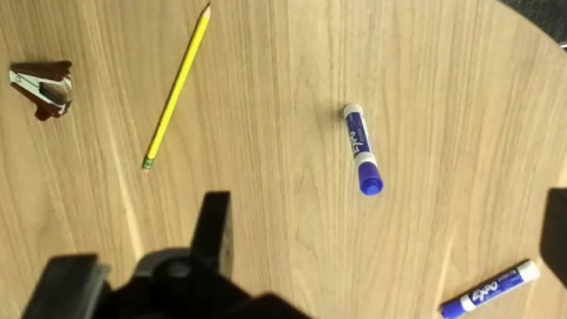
<question>Not the pixel distance, the real one: how far is the counter at <288, 220> from the standing blue marker at <360, 146>? (Unit: meters) Leave out the unit.</question>
<answer>0.163</answer>
<question>Depth of the standing blue marker at <360, 146> from the viewer? (Unit: meters) Leave out the unit.</question>
<answer>0.495</answer>
<question>What's the distance between the point at <540, 291> and the point at <455, 121>? (Unit: meters) Leave out the unit.</question>
<answer>0.261</answer>
<question>Distance from camera to the point at <18, 271>: does it exceed 0.3 m? Yes or no?</question>
<answer>Yes</answer>
<question>Tell me the distance from the viewpoint to the counter at <288, 220>. (Unit: meters) Leave out the unit.</question>
<answer>0.624</answer>
<question>The point at <540, 291> or the point at <455, 121>: which one is nearer the camera?</question>
<answer>point at <455, 121></answer>
<question>Is the point at <224, 27> at less than 0.21 m from the camera? Yes or no?</question>
<answer>No</answer>
